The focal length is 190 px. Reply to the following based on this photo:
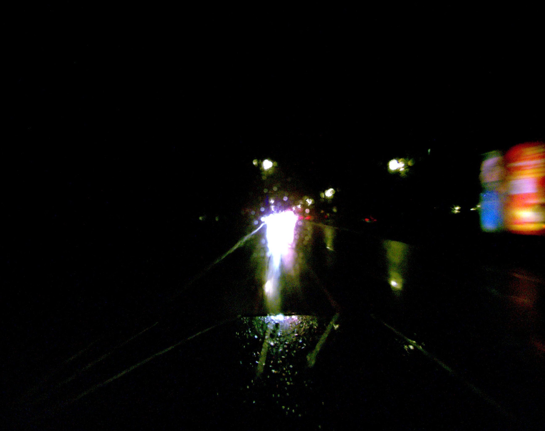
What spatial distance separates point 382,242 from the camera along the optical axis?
37.0 feet

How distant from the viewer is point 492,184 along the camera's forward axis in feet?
25.3

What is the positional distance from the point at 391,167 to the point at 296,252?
6000 centimetres

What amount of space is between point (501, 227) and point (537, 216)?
94cm

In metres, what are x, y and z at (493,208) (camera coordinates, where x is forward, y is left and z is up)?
(7.68, -8.82, 0.38)

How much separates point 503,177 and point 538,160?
996 millimetres

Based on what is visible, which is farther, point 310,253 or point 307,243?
point 307,243

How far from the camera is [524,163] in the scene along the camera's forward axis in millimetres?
6994

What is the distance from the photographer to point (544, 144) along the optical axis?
6848 mm

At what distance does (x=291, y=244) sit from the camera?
11.6 meters

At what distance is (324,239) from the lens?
42.0ft

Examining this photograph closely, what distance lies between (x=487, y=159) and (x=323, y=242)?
26.0 feet

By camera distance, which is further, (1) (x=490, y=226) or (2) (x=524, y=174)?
(1) (x=490, y=226)

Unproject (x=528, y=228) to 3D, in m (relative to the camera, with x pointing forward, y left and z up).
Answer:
(6.97, -9.27, -0.40)

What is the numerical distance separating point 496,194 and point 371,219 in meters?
31.2

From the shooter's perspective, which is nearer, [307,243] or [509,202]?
[509,202]

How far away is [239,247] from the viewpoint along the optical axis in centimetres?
1074

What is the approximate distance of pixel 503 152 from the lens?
7323 mm

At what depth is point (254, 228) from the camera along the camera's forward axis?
22371 millimetres

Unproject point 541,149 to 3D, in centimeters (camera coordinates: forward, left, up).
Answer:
(685, -958, 242)

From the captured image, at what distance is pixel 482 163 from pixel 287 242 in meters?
9.75
